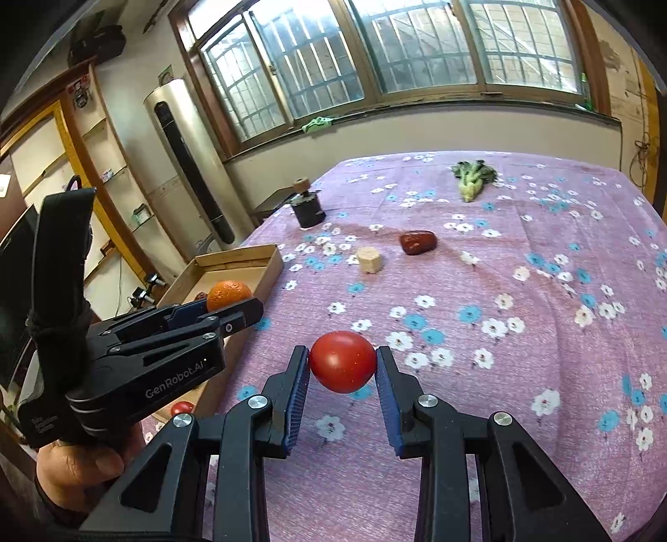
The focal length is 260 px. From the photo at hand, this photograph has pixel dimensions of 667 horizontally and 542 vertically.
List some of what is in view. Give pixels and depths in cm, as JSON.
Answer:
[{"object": "red tomato", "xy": [343, 361], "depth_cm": 10.6}, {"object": "small tomato", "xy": [182, 407], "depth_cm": 22.0}]

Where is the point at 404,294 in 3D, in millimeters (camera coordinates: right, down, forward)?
(73, 8, 287)

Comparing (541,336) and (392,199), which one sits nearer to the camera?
(541,336)

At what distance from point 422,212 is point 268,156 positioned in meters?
1.676

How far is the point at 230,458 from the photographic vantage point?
0.162 ft

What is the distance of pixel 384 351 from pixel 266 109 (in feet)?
7.255

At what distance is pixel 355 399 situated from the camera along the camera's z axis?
21.1cm

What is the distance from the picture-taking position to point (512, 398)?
0.160 metres

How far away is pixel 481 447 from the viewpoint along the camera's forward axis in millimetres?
58

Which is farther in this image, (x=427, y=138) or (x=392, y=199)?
(x=427, y=138)

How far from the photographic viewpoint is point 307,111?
1.515 m

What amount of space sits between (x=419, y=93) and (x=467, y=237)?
1270 millimetres

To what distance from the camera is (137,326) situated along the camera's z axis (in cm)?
13.5

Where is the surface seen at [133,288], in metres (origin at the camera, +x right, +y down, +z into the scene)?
(-1.713, 0.009, 1.616)

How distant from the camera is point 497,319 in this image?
8.65 inches

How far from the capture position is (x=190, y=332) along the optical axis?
115 millimetres

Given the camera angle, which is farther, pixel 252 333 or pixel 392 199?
pixel 392 199

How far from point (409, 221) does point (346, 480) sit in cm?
36.6
